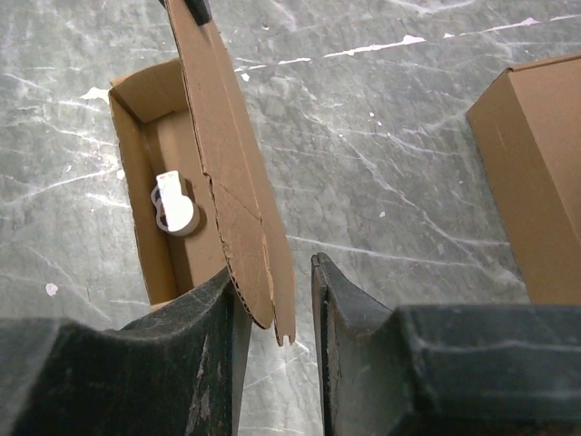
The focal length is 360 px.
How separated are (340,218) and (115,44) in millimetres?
274

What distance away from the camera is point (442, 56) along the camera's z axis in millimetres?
337

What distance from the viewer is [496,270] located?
0.937 feet

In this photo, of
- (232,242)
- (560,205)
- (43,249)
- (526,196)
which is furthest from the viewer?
(43,249)

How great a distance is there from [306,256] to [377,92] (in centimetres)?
16.5

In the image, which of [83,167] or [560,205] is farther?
[83,167]

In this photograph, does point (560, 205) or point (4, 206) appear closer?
point (560, 205)

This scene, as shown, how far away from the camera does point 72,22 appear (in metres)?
0.35

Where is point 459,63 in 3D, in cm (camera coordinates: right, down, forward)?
(15.4, -14.4, 33.6)

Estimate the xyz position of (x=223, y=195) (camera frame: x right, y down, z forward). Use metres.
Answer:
(-0.022, -0.006, 0.106)

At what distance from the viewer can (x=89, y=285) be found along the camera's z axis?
11.11 inches

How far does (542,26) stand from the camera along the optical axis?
1.136 feet

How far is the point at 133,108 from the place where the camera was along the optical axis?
294mm

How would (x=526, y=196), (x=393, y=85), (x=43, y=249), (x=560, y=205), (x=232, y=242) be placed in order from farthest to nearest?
(x=393, y=85) > (x=43, y=249) > (x=526, y=196) > (x=560, y=205) > (x=232, y=242)

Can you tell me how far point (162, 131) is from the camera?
0.31 metres

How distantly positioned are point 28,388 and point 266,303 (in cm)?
9.2

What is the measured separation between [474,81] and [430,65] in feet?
0.14

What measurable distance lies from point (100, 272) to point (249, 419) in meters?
0.16

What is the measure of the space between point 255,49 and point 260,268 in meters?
0.28

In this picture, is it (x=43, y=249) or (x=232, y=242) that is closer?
(x=232, y=242)

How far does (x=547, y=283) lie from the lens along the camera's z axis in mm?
259

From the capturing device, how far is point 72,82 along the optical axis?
1.083ft

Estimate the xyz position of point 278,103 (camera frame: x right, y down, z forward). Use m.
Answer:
(-0.017, -0.102, 0.324)
